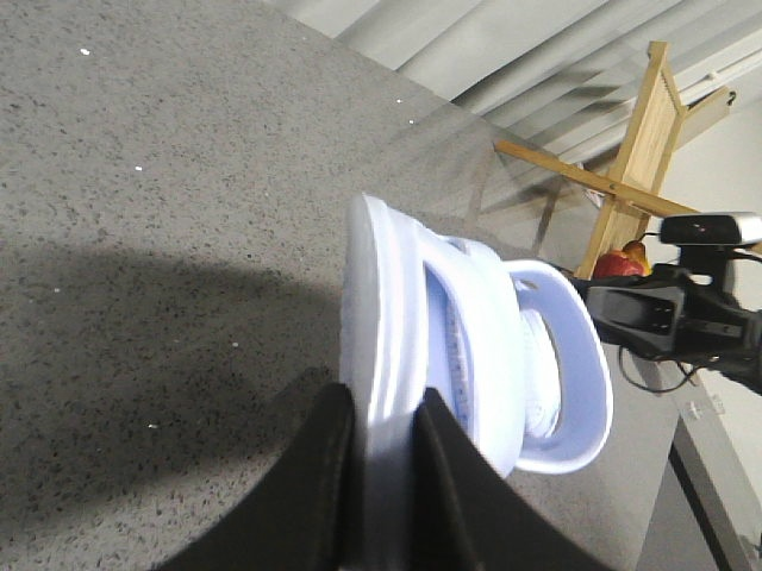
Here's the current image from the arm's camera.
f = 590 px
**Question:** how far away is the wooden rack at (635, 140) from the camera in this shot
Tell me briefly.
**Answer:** That's 0.852 m.

